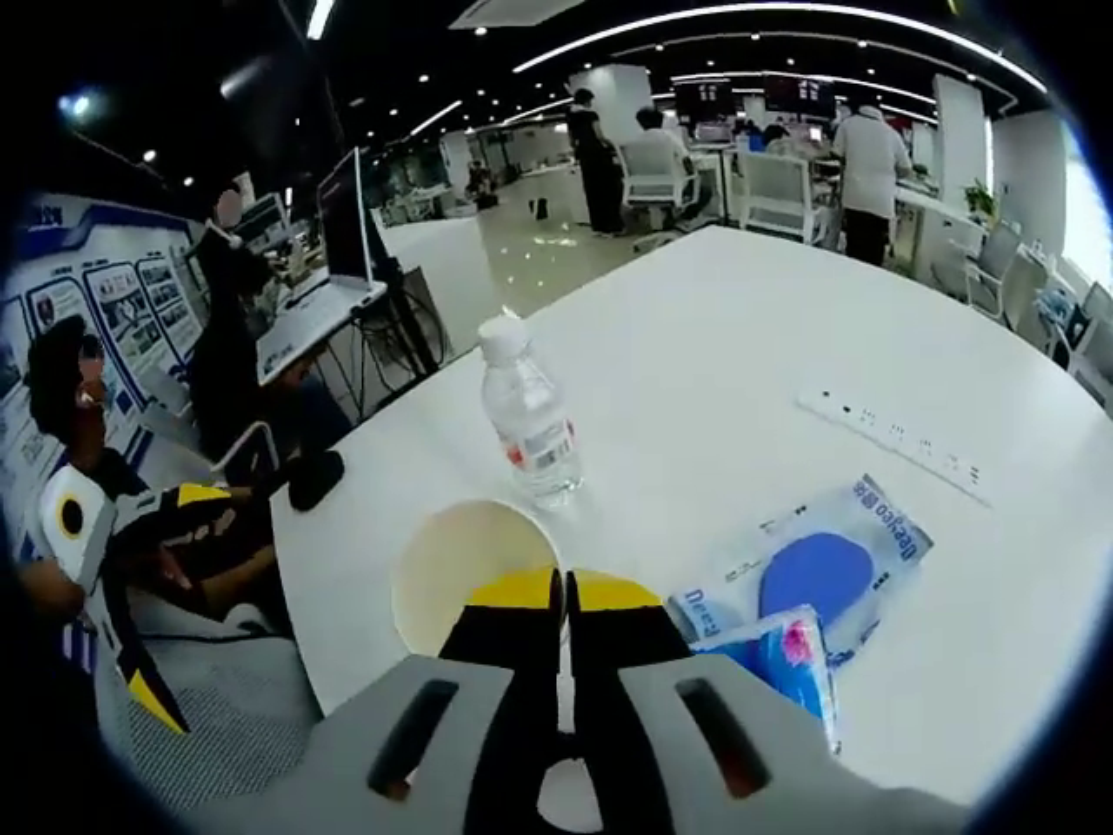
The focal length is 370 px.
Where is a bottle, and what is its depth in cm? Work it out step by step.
Position in the image: (524, 400)
Opposite edges: (494, 425), (561, 395)
Size in the image = √((561 − 494)² + (425 − 395)²) = 73 px
Actual size ≈ 5.2 cm
Depth = focal length × actual size ÷ size in the image = 370 × 5.2 ÷ 73 = 26.4 cm
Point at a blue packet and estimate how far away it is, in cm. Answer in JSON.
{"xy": [778, 647], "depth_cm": 14.2}
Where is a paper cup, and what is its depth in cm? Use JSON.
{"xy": [473, 543], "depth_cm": 13.8}
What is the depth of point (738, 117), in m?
2.186
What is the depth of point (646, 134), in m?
2.121
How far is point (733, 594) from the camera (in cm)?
22.0
